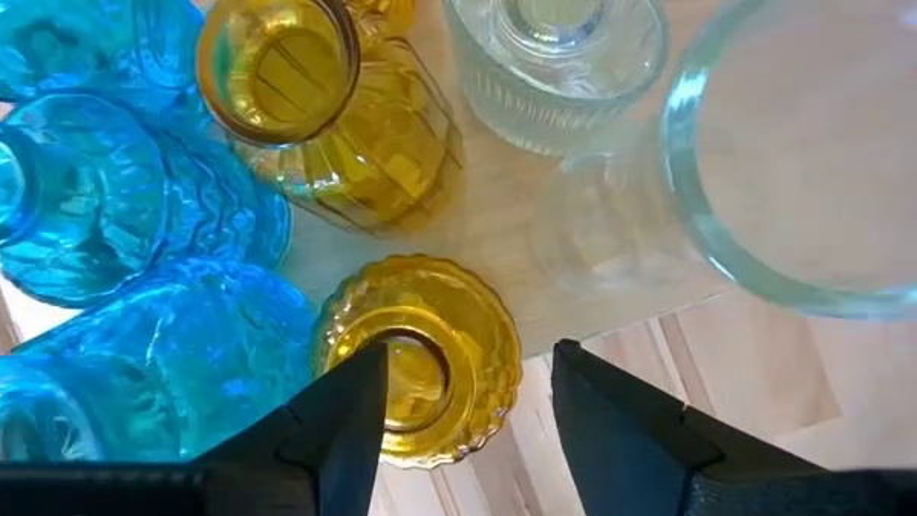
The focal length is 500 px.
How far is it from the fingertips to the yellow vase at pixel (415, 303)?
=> My estimate: 2.4 cm.
